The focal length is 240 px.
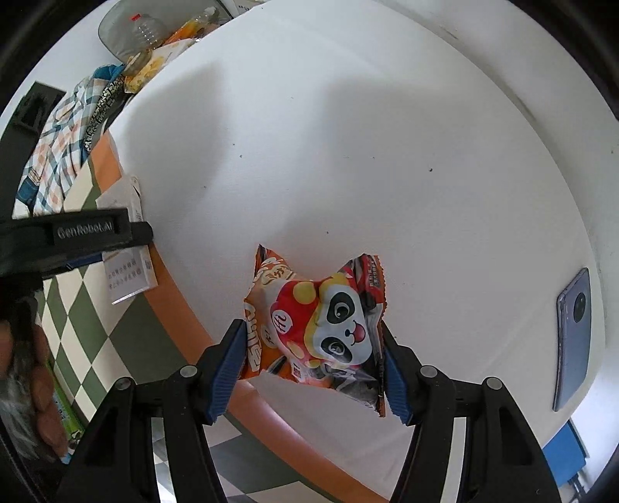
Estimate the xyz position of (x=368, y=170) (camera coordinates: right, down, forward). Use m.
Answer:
(0.042, -0.063, 0.152)

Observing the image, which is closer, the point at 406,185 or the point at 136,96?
the point at 406,185

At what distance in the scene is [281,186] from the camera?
0.159 meters

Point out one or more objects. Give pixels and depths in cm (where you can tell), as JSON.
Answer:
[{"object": "bottle", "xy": [147, 27]}, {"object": "grey phone", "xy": [572, 332]}, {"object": "table", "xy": [348, 135], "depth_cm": 15.3}]

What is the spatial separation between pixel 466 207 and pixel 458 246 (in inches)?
1.21

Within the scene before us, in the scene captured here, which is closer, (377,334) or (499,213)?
(377,334)

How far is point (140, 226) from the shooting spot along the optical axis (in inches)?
6.09

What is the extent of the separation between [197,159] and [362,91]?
0.475 ft

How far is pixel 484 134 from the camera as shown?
0.457 ft

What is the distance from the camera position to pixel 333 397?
0.505 feet

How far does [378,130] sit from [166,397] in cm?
19.3

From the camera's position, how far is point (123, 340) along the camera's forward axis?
7.07 inches

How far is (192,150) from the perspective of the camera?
0.168m

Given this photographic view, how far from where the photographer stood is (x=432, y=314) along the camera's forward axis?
14.7cm

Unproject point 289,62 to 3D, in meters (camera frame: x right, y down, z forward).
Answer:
(-0.016, -0.181, 0.159)

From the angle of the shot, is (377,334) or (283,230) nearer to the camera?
(377,334)

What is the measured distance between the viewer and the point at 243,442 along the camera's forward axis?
0.164 meters

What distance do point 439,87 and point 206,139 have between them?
0.208 meters
